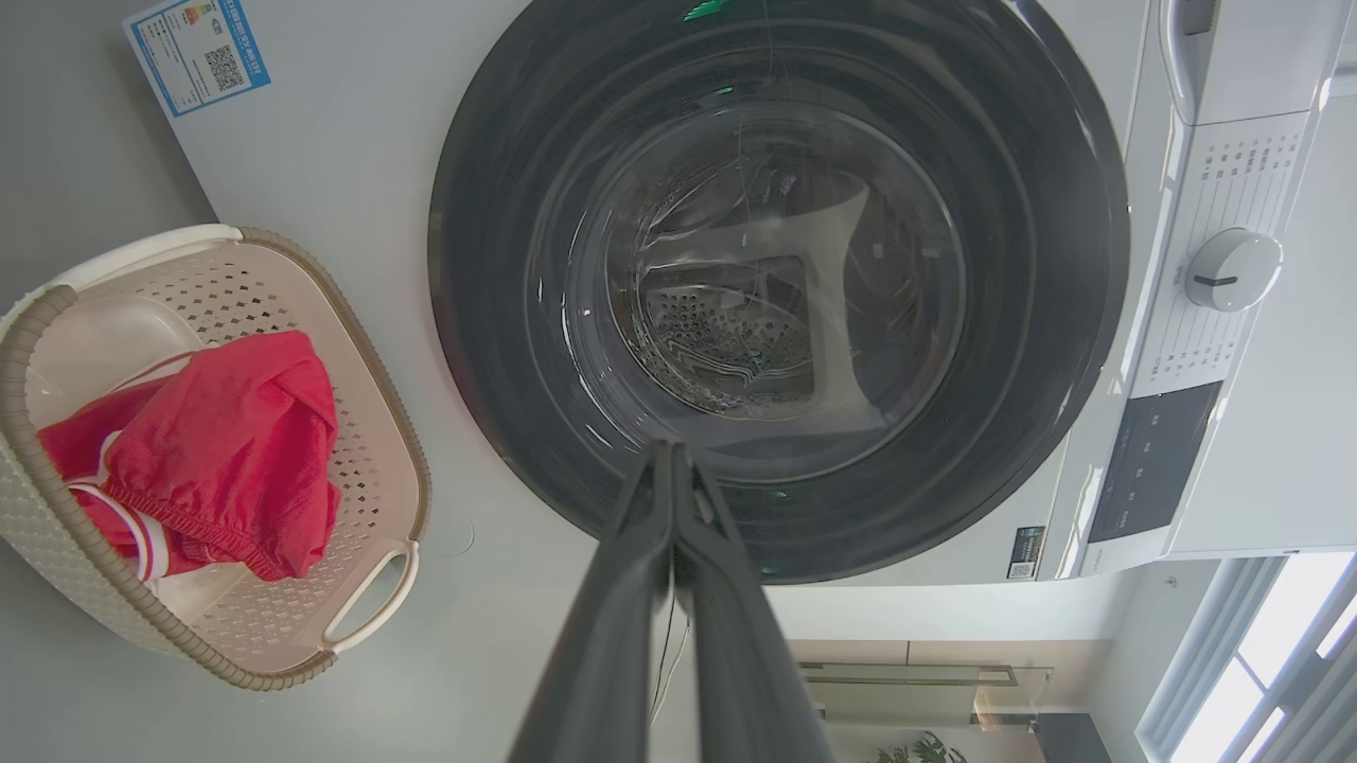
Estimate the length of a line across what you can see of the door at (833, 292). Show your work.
Real span: about 45.9 cm
Edges: (432, 292), (1122, 292)
Span in pixels = 1122 - 432 = 690 px
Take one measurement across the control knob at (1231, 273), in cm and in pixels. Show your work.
Real span: about 5.3 cm
Edges: (1220, 312), (1245, 228)
Span in pixels = sqrt((1245 - 1220)^2 + (312 - 228)^2) = 88 px
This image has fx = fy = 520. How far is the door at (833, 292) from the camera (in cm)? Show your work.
Depth = focal length * real span / span in pixels = 520 * 45.9 / 690 = 34.6 cm
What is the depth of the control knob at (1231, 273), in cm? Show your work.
Depth = focal length * real span / span in pixels = 520 * 5.3 / 88 = 31.3 cm
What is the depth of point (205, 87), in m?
0.35
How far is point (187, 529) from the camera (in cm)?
31.3
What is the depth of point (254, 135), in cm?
36.3
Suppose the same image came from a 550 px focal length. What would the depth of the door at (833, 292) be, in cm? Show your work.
Depth = focal length * real span / span in pixels = 550 * 45.9 / 690 = 36.6 cm
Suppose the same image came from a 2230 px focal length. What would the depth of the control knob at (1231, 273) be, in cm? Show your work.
Depth = focal length * real span / span in pixels = 2230 * 5.3 / 88 = 134.3 cm
